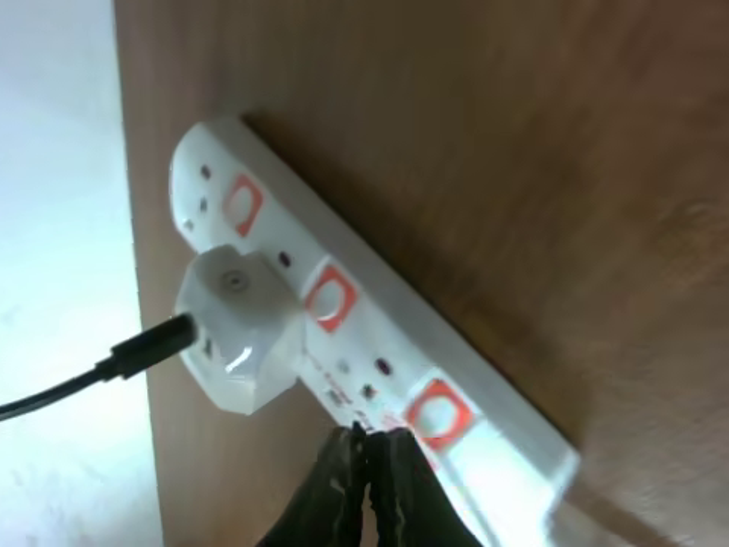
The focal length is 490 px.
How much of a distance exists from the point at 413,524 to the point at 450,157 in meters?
0.109

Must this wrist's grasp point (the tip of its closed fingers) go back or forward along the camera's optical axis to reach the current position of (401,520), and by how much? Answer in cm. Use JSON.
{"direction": "back", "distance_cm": 3.5}

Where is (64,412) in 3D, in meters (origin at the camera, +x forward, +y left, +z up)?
(0.490, 0.302, -0.140)

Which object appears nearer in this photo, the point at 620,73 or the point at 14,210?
the point at 620,73

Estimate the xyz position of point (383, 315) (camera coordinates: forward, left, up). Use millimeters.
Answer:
(164, -6, -14)

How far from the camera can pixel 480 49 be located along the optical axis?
4.94 inches

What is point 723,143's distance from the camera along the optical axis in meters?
0.097

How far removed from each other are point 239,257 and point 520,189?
0.101 meters

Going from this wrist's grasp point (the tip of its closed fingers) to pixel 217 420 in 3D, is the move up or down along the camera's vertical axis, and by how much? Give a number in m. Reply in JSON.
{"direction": "down", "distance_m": 0.091}

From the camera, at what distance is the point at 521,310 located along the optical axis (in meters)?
0.148

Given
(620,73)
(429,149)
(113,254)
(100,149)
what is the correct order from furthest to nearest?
(113,254), (100,149), (429,149), (620,73)

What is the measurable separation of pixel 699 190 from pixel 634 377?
0.053 meters

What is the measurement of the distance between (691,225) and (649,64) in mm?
35

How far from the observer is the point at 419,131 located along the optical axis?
0.148m

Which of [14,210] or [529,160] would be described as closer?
[529,160]

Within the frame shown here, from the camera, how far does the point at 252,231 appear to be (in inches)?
7.57

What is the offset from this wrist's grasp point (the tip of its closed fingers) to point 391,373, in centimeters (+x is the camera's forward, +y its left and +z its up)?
(7.0, -1.0, 0.2)

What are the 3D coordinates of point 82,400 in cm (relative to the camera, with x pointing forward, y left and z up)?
(49.7, 28.7, -12.9)

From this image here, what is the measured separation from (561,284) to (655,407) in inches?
1.57

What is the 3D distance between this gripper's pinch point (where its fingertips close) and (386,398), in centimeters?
7.6

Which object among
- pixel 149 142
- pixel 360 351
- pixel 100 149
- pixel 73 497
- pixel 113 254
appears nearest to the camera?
pixel 360 351

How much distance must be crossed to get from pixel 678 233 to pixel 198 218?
0.182 metres

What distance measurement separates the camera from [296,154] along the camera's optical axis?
7.63 inches

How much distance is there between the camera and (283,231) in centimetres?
18.3

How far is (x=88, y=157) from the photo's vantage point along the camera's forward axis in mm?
311

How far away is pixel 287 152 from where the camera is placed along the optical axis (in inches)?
7.80

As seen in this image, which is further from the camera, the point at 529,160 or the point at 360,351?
the point at 360,351
